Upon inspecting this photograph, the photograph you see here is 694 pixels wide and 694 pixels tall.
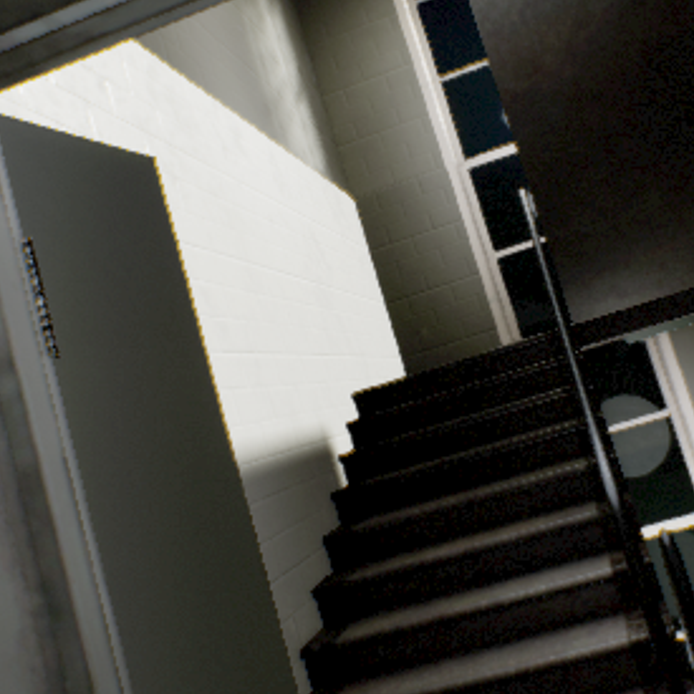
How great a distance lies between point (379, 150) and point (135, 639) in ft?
21.2

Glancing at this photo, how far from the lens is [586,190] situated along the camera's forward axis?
3.90 m

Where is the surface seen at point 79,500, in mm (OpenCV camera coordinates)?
(-340, 196, 1106)

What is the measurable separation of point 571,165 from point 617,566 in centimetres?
185

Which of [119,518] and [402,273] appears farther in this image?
[402,273]

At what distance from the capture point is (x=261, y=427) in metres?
3.82

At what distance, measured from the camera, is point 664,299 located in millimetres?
4969

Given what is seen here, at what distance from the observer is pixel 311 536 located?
400 cm

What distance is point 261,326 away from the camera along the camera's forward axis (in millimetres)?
4199

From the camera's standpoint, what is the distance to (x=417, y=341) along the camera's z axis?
23.2 ft

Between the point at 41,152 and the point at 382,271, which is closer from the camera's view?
the point at 41,152

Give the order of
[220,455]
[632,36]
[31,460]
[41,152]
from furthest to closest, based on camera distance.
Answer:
[632,36]
[220,455]
[41,152]
[31,460]

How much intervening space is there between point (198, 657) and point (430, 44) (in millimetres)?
6926

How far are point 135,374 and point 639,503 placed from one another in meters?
6.20

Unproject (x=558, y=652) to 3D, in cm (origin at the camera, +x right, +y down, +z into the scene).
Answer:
(78, 110, 293)

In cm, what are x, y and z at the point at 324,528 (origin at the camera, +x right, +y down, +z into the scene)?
(-9, 91, 418)

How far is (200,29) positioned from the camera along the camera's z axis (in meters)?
4.70

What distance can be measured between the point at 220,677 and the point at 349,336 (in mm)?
4506

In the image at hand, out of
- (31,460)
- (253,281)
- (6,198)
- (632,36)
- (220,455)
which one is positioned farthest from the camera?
(253,281)

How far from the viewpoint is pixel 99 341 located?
1251mm

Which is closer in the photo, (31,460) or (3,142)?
(31,460)

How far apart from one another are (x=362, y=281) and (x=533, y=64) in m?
3.46

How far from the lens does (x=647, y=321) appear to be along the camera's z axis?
5.00 meters
